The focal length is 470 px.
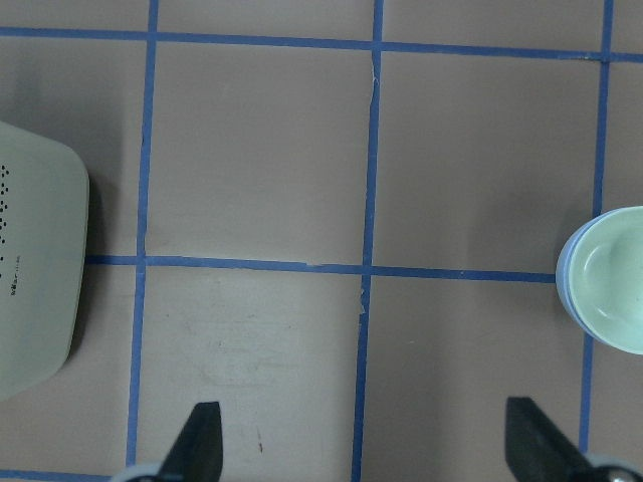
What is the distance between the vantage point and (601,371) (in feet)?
1.628

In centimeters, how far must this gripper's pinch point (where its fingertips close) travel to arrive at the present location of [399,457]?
38.2

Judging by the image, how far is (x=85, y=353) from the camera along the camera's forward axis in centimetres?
49.5

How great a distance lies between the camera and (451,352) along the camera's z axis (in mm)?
495

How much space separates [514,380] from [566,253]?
14.7 centimetres

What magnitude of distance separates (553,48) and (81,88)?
502 millimetres

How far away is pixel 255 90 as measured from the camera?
1.622 ft

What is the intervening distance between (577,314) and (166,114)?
45.7 cm

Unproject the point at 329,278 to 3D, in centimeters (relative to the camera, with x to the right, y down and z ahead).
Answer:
(0.5, 3.8, 49.5)

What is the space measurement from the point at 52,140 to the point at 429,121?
15.02 inches

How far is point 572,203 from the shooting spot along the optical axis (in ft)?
1.625

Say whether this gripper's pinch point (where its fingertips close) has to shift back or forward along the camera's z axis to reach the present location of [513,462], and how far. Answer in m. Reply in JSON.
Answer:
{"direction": "back", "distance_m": 0.021}

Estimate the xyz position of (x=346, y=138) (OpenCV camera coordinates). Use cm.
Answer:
(2.3, -11.1, 49.5)

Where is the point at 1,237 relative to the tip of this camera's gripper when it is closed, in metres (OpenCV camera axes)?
(-0.265, -0.062, 0.203)

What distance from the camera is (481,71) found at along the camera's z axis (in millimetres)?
494

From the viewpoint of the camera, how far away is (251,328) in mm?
495

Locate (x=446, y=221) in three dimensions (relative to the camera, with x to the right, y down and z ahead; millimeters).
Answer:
(130, -23, 495)

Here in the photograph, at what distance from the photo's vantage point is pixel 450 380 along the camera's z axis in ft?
1.625

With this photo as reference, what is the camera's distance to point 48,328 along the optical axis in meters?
0.438

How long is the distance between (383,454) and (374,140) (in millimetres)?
334

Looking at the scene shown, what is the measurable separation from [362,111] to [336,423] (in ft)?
1.089

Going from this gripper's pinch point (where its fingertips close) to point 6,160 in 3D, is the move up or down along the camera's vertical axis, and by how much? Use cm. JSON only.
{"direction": "up", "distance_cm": 12.3}
